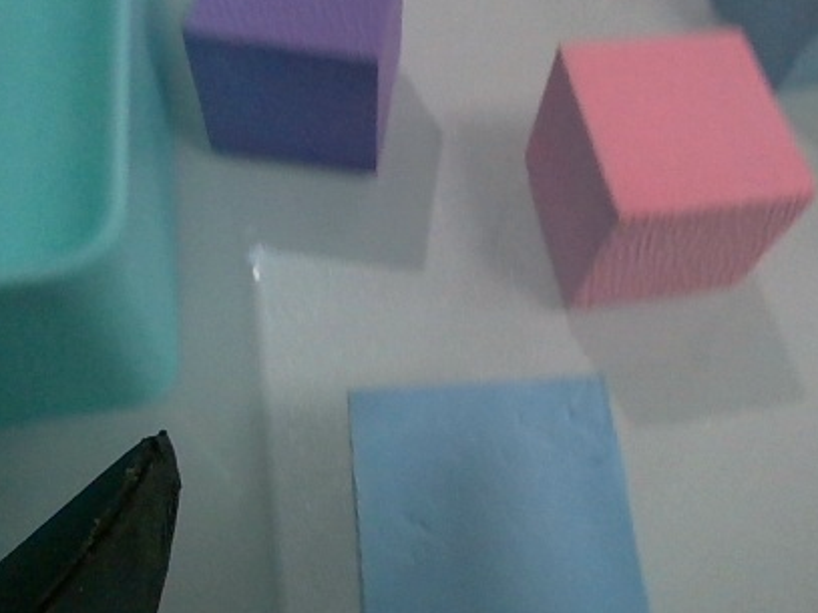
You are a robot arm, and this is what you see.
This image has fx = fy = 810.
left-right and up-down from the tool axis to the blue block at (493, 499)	0.010 meters right, then 0.064 meters down
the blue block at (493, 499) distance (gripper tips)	0.080 meters
